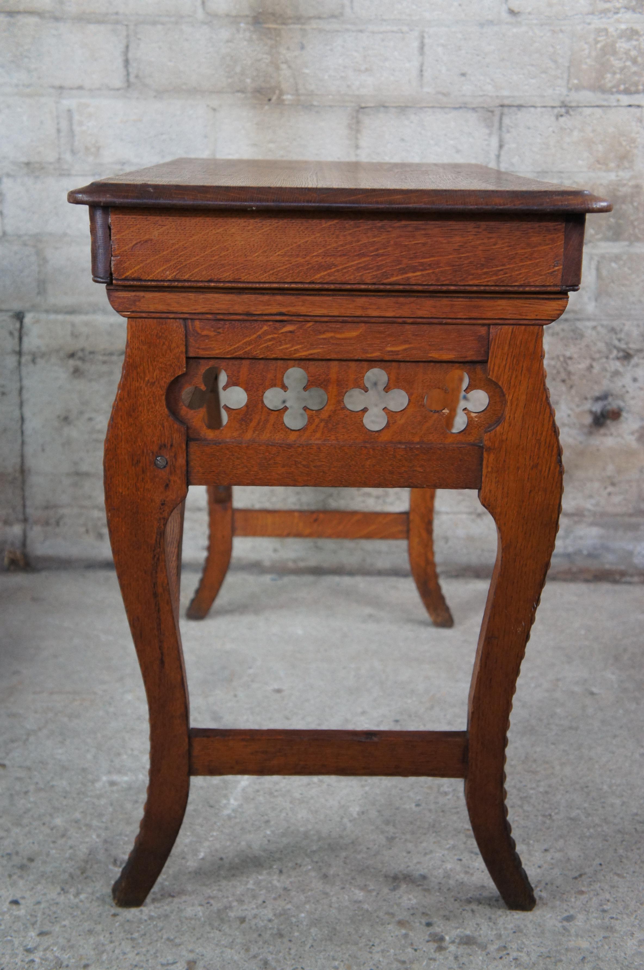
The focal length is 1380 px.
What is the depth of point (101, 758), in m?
1.930
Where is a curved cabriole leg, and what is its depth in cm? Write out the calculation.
Pixel: (153, 576)
Edge pixels: (139, 319), (148, 891)
Span in pixels = √((148 − 139)² + (891 − 319)²) = 572 px
Physical span ≈ 63.0 cm
Distance = focal length × physical span / span in pixels = 1380 × 63.0 / 572 = 152.0 cm
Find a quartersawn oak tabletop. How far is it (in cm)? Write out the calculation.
Pixel: (331, 185)
Edge pixels: (75, 189), (610, 205)
Span in pixels = √((610 − 75)² + (205 − 189)²) = 535 px
Physical span ≈ 54.4 cm
Distance = focal length × physical span / span in pixels = 1380 × 54.4 / 535 = 140.3 cm
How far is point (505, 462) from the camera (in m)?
1.482
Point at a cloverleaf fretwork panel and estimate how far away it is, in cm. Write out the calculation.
Pixel: (337, 401)
Edge pixels: (168, 399), (502, 401)
Span in pixels = √((502 − 168)² + (401 − 399)²) = 334 px
Physical span ≈ 36.0 cm
Distance = focal length × physical span / span in pixels = 1380 × 36.0 / 334 = 148.7 cm
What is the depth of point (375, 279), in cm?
142.6
